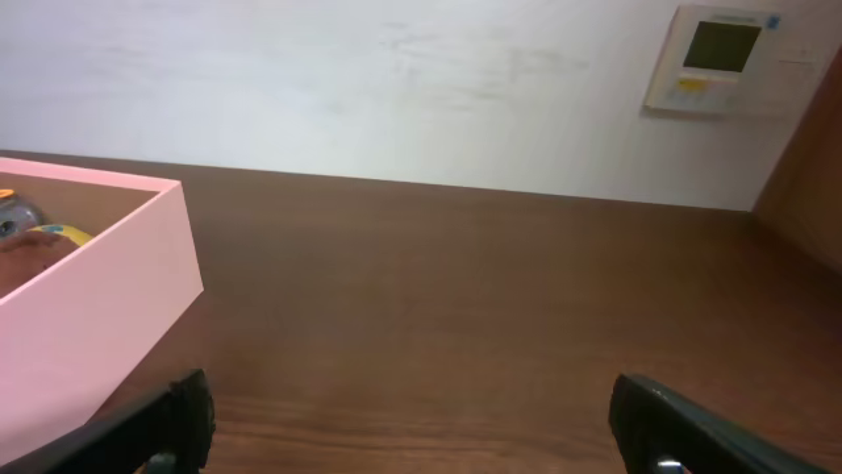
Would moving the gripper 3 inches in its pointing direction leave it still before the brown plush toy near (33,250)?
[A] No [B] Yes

B

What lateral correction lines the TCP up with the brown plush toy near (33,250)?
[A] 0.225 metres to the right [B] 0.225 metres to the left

B

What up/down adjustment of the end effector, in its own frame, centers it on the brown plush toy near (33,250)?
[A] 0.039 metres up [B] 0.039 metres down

B

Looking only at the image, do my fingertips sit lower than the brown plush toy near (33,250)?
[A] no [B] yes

B

